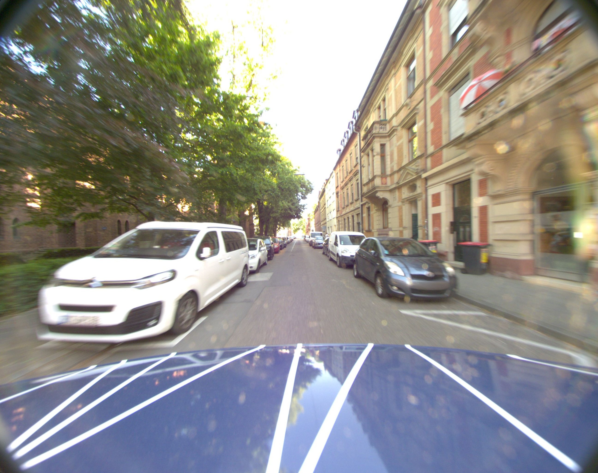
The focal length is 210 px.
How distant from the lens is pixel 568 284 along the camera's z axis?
511cm

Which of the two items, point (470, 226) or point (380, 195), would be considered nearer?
point (470, 226)

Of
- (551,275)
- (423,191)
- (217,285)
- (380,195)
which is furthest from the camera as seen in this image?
(380,195)

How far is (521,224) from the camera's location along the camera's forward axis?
5.76 m

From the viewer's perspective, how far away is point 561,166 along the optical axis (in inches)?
237

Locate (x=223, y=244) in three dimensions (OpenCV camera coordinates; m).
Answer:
(-1.98, 0.15, 5.39)

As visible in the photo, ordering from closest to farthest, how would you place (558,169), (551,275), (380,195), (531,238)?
(551,275) → (531,238) → (558,169) → (380,195)

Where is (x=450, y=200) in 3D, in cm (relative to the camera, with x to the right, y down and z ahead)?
(623, -157, 870)

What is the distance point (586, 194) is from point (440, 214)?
453 cm

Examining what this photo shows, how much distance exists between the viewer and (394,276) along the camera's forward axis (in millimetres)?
4794

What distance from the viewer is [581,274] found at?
4.79 meters

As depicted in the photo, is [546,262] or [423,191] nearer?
[546,262]

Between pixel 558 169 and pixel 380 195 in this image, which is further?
pixel 380 195

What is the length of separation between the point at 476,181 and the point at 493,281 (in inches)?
134

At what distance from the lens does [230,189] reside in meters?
13.6

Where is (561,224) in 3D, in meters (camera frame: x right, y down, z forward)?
(6.44, -0.36, 5.18)

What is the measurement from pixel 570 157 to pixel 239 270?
9146mm

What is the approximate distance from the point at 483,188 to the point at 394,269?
200 inches

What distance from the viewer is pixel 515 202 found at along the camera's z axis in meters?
5.89

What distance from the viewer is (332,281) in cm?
763

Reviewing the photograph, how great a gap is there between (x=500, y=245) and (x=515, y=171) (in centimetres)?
213

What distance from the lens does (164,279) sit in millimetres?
3192

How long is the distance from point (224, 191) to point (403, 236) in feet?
35.9
